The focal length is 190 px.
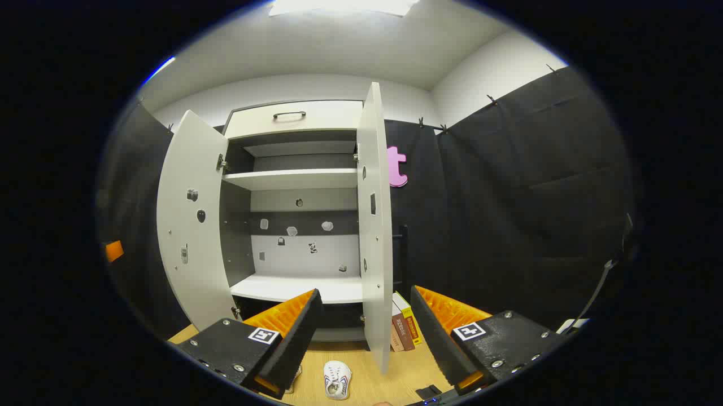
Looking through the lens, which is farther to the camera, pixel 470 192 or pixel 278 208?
pixel 470 192

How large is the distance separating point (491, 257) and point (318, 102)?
3.675 feet

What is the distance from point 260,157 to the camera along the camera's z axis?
678mm

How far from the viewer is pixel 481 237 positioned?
0.820 metres

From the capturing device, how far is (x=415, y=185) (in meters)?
1.018

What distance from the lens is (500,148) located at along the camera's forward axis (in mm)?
691

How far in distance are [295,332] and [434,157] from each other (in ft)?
3.977

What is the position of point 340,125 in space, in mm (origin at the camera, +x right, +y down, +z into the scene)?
(-69, -297, 515)

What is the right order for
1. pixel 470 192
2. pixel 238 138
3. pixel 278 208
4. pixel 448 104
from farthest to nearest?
pixel 448 104
pixel 470 192
pixel 278 208
pixel 238 138

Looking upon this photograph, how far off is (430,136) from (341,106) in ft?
2.604

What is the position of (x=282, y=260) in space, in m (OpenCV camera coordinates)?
(-0.323, 0.241, 0.641)

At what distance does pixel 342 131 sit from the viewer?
52.6cm

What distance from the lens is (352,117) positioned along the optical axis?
20.60 inches

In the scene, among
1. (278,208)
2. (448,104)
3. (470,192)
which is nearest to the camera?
(278,208)

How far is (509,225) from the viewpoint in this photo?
2.153 feet

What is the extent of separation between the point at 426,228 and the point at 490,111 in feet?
2.950

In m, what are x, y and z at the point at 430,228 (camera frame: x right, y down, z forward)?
(0.401, 0.143, 1.009)

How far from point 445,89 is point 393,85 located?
1.905ft

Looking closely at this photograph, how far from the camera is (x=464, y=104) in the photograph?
120.3cm

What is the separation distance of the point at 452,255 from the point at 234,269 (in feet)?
3.863

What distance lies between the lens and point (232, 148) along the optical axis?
0.503m

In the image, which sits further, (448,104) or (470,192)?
(448,104)

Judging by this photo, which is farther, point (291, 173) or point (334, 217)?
point (334, 217)
